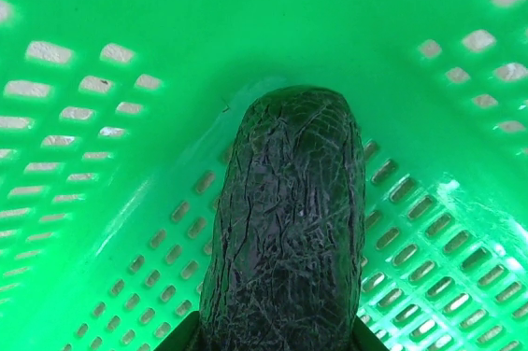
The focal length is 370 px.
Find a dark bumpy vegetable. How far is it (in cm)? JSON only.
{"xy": [281, 267], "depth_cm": 7.6}
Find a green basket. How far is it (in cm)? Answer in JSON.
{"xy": [459, 267], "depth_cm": 10.9}
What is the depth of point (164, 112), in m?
0.11
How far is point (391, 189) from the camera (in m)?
0.11
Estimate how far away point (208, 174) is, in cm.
11.5
